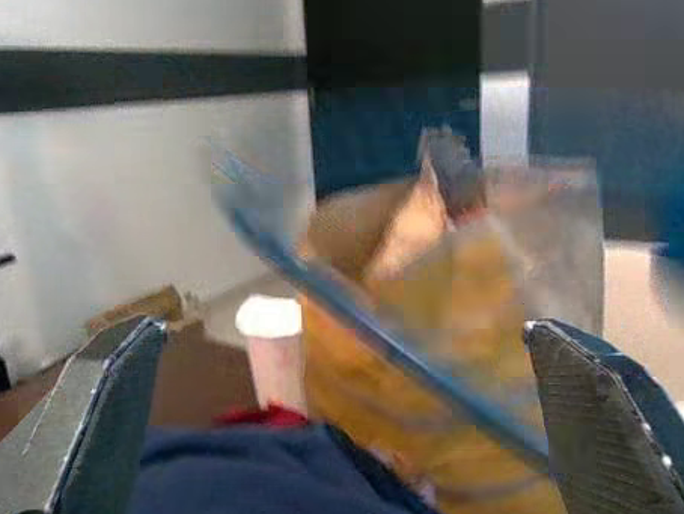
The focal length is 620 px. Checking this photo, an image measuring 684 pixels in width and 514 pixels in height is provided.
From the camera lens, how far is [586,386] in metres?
0.092

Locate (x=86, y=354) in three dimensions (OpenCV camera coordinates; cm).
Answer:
(-3.8, 1.5, 8.9)

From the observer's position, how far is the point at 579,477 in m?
0.093

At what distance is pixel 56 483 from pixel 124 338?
0.098 ft

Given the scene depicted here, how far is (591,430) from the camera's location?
0.294 ft

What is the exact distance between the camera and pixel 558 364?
10.3cm

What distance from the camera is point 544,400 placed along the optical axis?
107mm

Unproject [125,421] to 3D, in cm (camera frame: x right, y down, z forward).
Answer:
(-3.1, 2.3, 8.5)

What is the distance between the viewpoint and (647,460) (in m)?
0.076

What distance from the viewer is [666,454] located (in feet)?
0.242

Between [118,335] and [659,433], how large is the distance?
0.253ft

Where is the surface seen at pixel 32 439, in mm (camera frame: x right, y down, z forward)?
(-38, 22, 73)

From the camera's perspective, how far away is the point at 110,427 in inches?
3.14

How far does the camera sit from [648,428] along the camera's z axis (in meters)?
0.077
